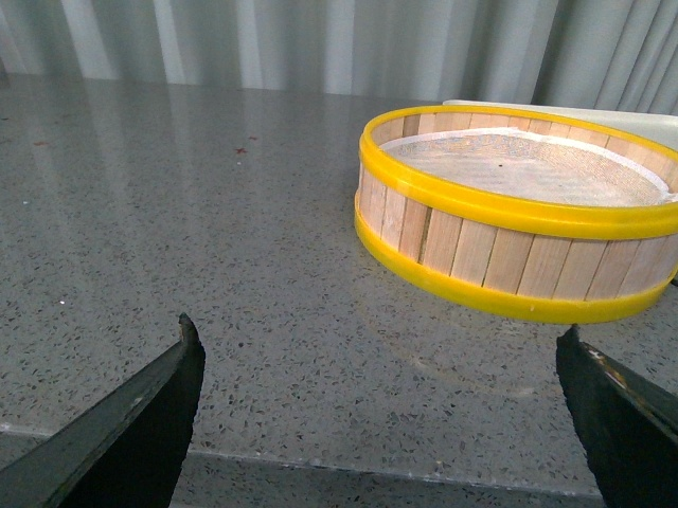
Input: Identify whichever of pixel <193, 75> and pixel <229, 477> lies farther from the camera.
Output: pixel <193, 75>
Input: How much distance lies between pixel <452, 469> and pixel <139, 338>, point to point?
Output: 15.1 cm
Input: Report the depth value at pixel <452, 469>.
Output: 15.3 cm
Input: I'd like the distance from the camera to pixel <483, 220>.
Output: 20.7 cm
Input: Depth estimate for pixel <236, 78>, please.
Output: 74.5 cm
